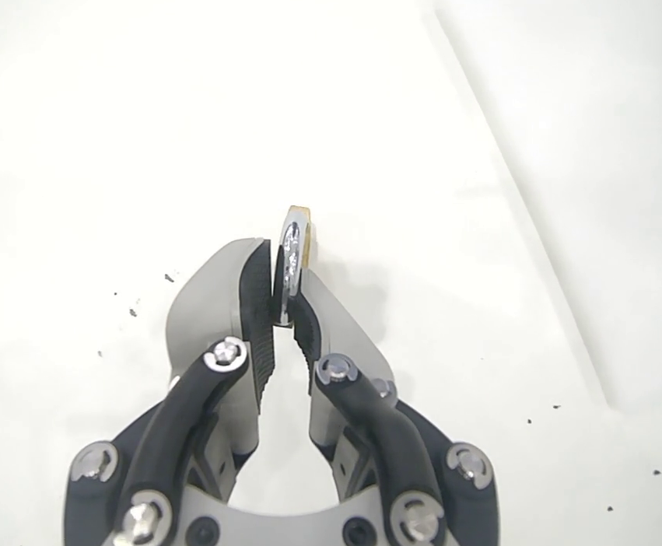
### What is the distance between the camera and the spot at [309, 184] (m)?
Its depth is about 0.169m.

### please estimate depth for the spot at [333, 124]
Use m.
The camera is 0.169m from the spot at [333, 124].

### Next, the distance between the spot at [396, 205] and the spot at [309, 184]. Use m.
~0.040m

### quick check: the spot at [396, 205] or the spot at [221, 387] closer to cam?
The spot at [221, 387] is nearer the lens.

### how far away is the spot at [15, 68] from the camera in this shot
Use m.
Somewhere near 0.159m.

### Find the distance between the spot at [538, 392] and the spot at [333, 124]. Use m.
That's roughly 0.153m.

